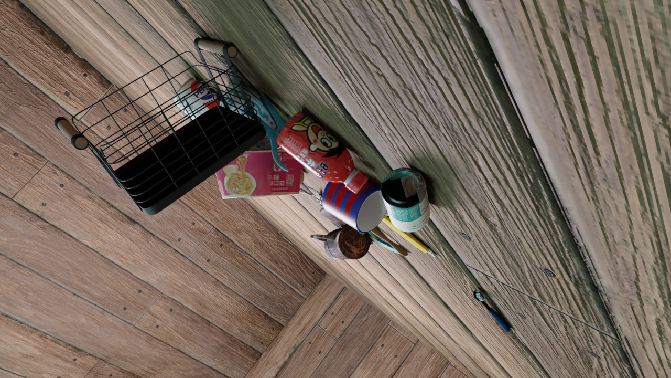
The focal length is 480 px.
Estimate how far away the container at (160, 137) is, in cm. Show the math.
Edge pixels: (71, 142), (238, 50)
Physical size ≈ 27.1 cm
Apparent size = √((238 - 71)² + (142 - 50)²) = 191 px
Depth = focal length × physical size / apparent size = 480 × 27.1 / 191 = 68.1 cm
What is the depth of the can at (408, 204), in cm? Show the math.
Edge pixels: (406, 167), (406, 232)
Physical size ≈ 8.2 cm
Apparent size = 232 - 167 = 65 px
Depth = focal length × physical size / apparent size = 480 × 8.2 / 65 = 60.6 cm
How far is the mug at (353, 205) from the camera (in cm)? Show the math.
Edge pixels: (322, 206), (385, 206)
Physical size ≈ 10.1 cm
Apparent size = 385 - 322 = 63 px
Depth = focal length × physical size / apparent size = 480 × 10.1 / 63 = 77.0 cm
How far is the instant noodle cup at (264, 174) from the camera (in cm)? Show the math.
Edge pixels: (215, 176), (302, 170)
Physical size ≈ 15.6 cm
Apparent size = √((302 - 215)² + (176 - 170)²) = 87 px
Depth = focal length × physical size / apparent size = 480 × 15.6 / 87 = 86.1 cm
